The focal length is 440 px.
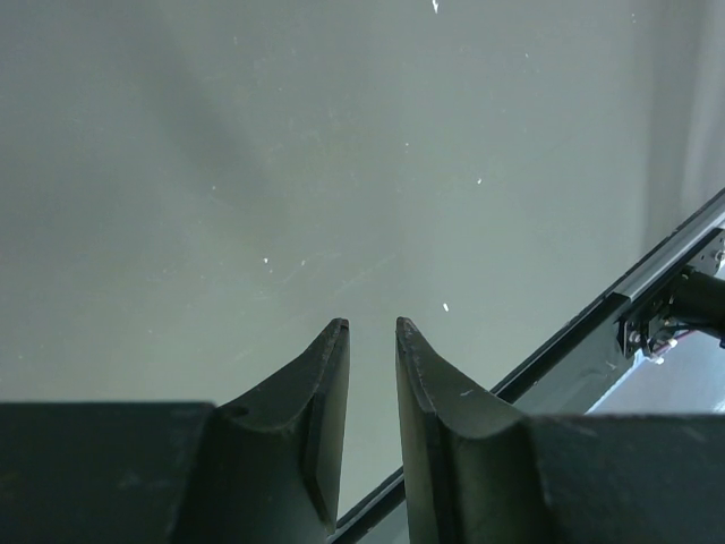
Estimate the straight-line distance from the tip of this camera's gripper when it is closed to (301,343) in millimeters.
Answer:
119

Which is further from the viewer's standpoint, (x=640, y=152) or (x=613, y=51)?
(x=640, y=152)

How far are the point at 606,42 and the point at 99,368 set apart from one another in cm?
37.0

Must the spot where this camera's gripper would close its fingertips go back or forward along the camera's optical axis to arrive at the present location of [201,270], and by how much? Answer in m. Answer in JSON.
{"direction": "forward", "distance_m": 0.060}

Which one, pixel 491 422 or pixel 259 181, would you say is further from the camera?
pixel 259 181

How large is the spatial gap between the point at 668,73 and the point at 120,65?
1.324 ft

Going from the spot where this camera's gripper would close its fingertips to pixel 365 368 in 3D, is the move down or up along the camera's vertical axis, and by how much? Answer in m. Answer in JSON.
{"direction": "down", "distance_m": 0.045}

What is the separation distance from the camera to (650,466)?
31mm

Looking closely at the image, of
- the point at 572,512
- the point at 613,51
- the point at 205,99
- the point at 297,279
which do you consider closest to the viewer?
the point at 572,512

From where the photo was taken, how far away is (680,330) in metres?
0.531

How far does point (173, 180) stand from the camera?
0.188 m

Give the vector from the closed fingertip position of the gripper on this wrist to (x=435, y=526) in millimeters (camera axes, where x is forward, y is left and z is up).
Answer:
(-85, -9, -18)

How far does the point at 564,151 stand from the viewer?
32.5 cm

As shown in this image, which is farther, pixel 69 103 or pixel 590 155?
pixel 590 155

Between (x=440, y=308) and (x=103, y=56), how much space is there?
238 millimetres

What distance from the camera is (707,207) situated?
0.504 metres

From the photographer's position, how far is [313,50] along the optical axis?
199mm

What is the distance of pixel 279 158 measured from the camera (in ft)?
0.687

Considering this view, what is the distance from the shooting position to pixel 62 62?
15.4 cm

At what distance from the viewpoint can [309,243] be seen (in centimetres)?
23.6

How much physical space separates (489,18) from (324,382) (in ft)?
0.781

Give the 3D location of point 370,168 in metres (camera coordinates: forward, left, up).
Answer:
(0.240, -0.001, 0.057)

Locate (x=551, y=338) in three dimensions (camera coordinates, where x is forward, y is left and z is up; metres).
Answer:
(0.424, -0.176, -0.063)

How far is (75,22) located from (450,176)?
0.196 meters

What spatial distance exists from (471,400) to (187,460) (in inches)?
2.40

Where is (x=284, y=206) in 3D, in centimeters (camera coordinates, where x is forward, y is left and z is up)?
(22.1, 4.2, 3.3)

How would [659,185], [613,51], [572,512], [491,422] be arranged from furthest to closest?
[659,185], [613,51], [491,422], [572,512]
